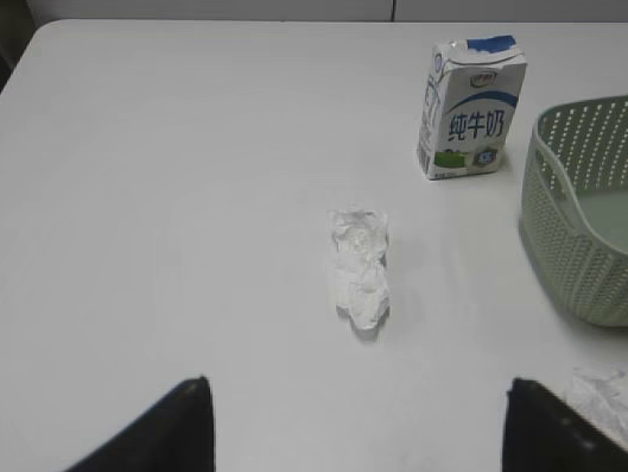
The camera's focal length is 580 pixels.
For a straight-on approach to the milk carton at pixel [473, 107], shift the end effector nine centimetres to the right and two centimetres up.
In the pointing direction, the distance still to close between the jaws and the milk carton is thirty-six centimetres.
